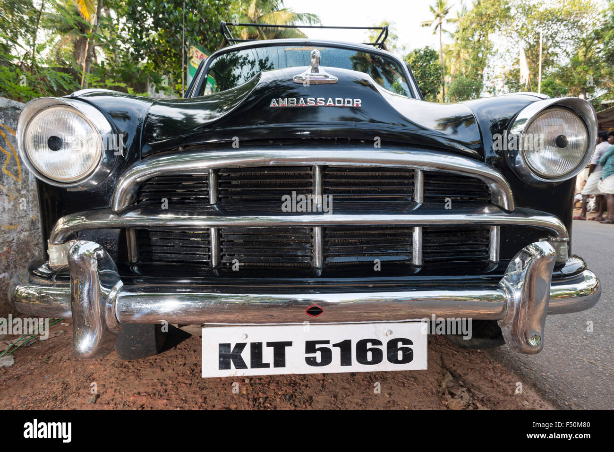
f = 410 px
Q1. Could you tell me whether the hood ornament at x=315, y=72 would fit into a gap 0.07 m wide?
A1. no

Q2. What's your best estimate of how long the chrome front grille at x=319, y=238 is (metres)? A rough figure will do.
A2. 1.31 m

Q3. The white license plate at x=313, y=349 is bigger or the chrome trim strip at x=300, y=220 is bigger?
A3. the chrome trim strip

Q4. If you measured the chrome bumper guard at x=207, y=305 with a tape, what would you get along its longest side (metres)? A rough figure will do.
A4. 1.34 m

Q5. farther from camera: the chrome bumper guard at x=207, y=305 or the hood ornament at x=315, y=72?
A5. the hood ornament

